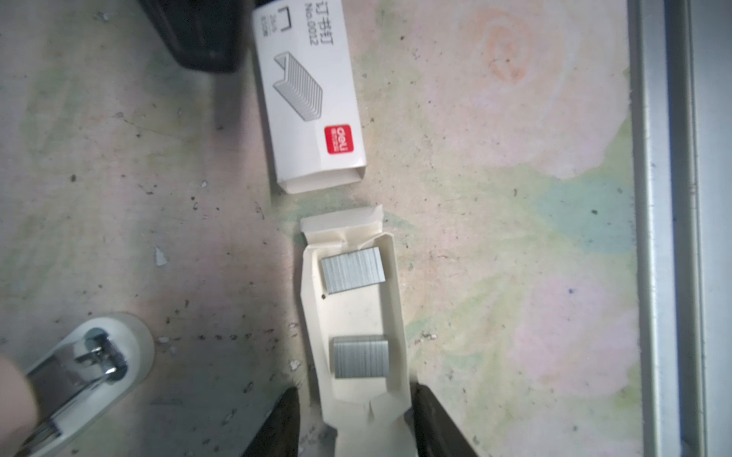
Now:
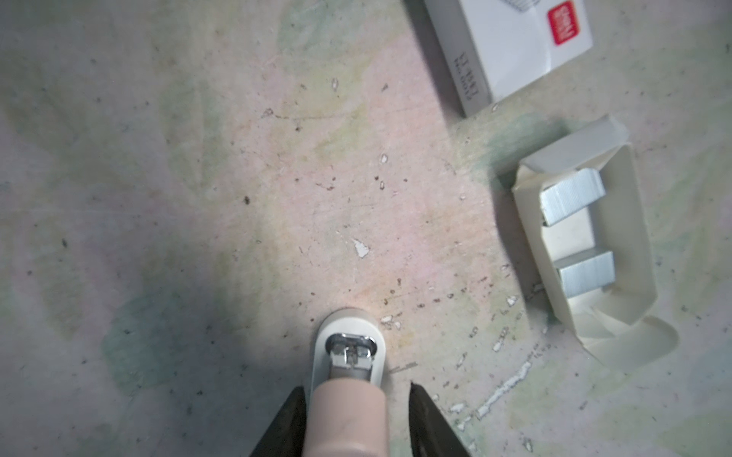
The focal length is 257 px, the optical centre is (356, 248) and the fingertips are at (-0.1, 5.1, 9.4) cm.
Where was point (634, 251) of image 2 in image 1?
[401, 347]
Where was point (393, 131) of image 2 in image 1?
[218, 164]
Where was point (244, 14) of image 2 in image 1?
[127, 41]
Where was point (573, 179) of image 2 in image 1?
[356, 256]
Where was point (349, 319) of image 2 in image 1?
[113, 322]
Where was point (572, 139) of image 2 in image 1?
[337, 212]
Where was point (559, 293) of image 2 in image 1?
[323, 370]
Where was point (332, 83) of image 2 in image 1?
[178, 111]
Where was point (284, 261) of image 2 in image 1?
[85, 244]
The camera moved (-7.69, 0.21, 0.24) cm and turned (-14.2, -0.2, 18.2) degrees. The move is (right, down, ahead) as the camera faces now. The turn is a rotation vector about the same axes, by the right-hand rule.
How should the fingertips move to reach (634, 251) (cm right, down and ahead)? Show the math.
Match in image 1: (401, 347)
Lens distortion: small
Without the rotation = (401, 347) rotated by (14.2, 0.2, -18.2) degrees = (417, 262)
Parallax in x = 417 - 634 = -217 px
Pixels from centre = 417 - 356 = 61 px
Depth = (focal length * move right - pixels from centre * move ahead) / parallax = (257 * (-7.69) - 61 * 0.24) / (-217) = (-1976.33 - 14.64) / (-217) = -1990.97 / (-217) = 9.2 cm
Right of the camera = (x - centre x) * depth / focal length = (634 - 356) * 9.2 / 257 = 10.0 cm
Down from the camera = (y - centre y) * depth / focal length = (251 - 248) * 9.2 / 257 = 0.1 cm
Offset = (right, down, depth) - fingertips = (10.0, 0.1, 9.2) - (-0.1, 5.1, 9.4) = (10.1, -5.0, -0.2) cm
Between the fingers? no
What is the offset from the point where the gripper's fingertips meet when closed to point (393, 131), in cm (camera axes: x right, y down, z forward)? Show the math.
Match in image 1: (218, 164)
Lens distortion: small
Without the rotation = (218, 164) rotated by (14.2, 0.2, -18.2) degrees = (174, 142)
Parallax in x = 174 - 393 = -219 px
Pixels from centre = 174 - 356 = -182 px
Depth = (focal length * move right - pixels from centre * move ahead) / parallax = (257 * (-7.69) - (-182) * 0.24) / (-219) = (-1976.33 - (-43.68)) / (-219) = -1932.65 / (-219) = 8.8 cm
Right of the camera ≈ 1.3 cm
Down from the camera ≈ -3.8 cm
Offset = (right, down, depth) - fingertips = (1.3, -3.8, 8.8) - (-0.1, 5.1, 9.4) = (1.4, -8.9, -0.6) cm
Between the fingers? no
